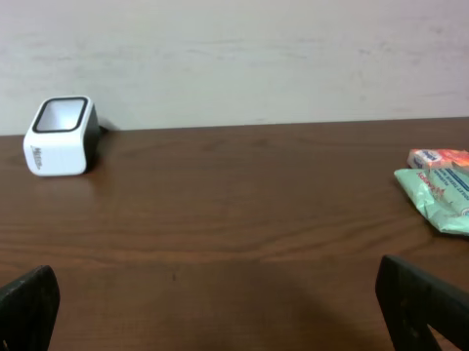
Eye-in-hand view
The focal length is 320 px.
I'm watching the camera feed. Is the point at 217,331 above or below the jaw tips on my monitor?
Below
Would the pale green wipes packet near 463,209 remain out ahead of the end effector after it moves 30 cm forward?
No
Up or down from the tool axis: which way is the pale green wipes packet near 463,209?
Down
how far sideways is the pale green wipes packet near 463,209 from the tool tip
25.7 cm to the right
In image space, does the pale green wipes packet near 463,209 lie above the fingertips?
Yes
